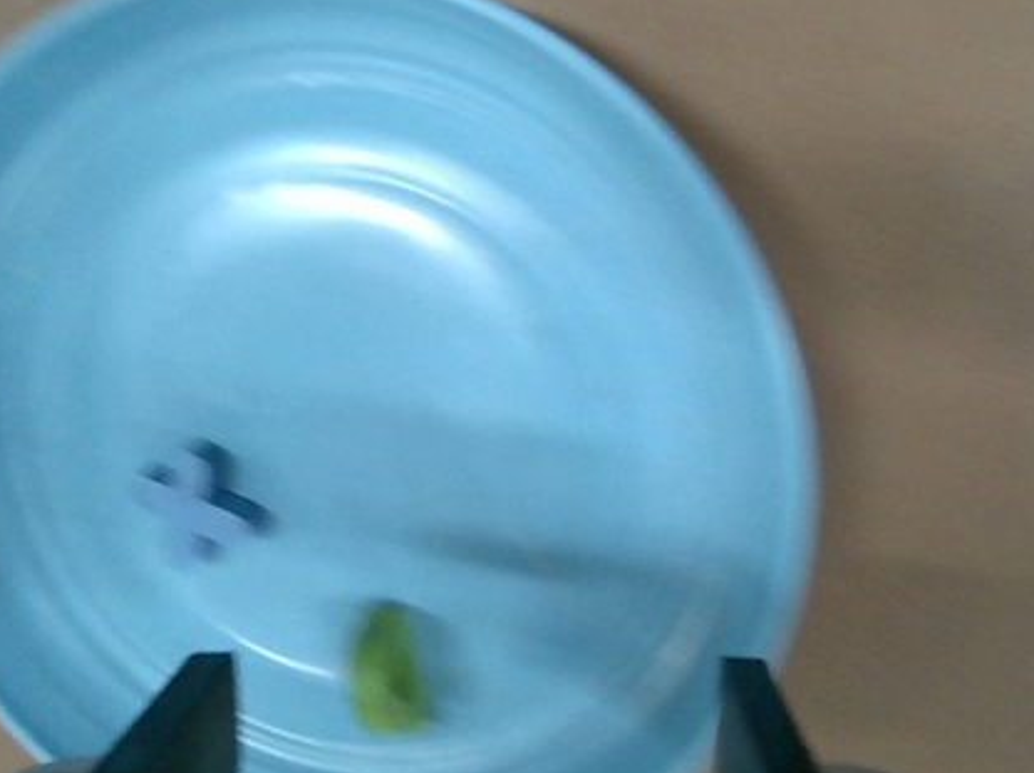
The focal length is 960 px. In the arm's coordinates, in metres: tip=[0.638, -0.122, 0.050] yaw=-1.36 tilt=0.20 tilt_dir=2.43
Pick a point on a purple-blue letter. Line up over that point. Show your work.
Purple-blue letter: pixel (202, 499)
Going straight down, the gripper lands at: (525, 595)
Offset right in the image ~ -0.072 m
Offset up in the image ~ 0.022 m
Image right, in the arm's axes = (cos(yaw), sin(yaw)) = (cos(-1.36), sin(-1.36)) = (0.209, -0.978)
Image up, in the arm's axes = (-sin(yaw), cos(yaw)) = (0.978, 0.209)
Move = offset right * image right + offset up * image up = -0.072 * (0.209, -0.978) + 0.022 * (0.978, 0.209) = (0.006, 0.075) m
New position = tip + move = (0.638, -0.122) + (0.006, 0.075) = (0.644, -0.047) m
Length of the move = sqrt(0.006**2 + 0.075**2) = 0.075 m
Lined up to begin with (within 0.02 m)? 0.075 >= 0.02, so no
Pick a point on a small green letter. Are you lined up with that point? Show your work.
Small green letter: pixel (395, 667)
Going straight down, the gripper lands at: (525, 595)
Offset right in the image ~ -0.029 m
Offset up in the image ~ -0.016 m
Image right, in the arm's axes = (cos(yaw), sin(yaw)) = (cos(-1.36), sin(-1.36)) = (0.209, -0.978)
Image up, in the arm's axes = (-sin(yaw), cos(yaw)) = (0.978, 0.209)
Move = offset right * image right + offset up * image up = -0.029 * (0.209, -0.978) + (-0.016) * (0.978, 0.209) = (-0.022, 0.025) m
New position = tip + move = (0.638, -0.122) + (-0.022, 0.025) = (0.616, -0.097) m
Length of the move = sqrt((-0.022)**2 + 0.025**2) = 0.033 m
Lined up (within 0.02 m)? 0.033 >= 0.02, so no
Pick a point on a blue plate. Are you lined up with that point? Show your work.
Blue plate: pixel (331, 251)
Going straight down, the gripper lands at: (525, 595)
Offset right in the image ~ -0.040 m
Offset up in the image ~ 0.076 m
Image right, in the arm's axes = (cos(yaw), sin(yaw)) = (cos(-1.36), sin(-1.36)) = (0.209, -0.978)
Image up, in the arm's axes = (-sin(yaw), cos(yaw)) = (0.978, 0.209)
Move = offset right * image right + offset up * image up = -0.040 * (0.209, -0.978) + 0.076 * (0.978, 0.209) = (0.066, 0.055) m
New position = tip + move = (0.638, -0.122) + (0.066, 0.055) = (0.704, -0.067) m
Length of the move = sqrt(0.066**2 + 0.055**2) = 0.086 m
Lined up (within 0.02 m)? 0.086 >= 0.02, so no
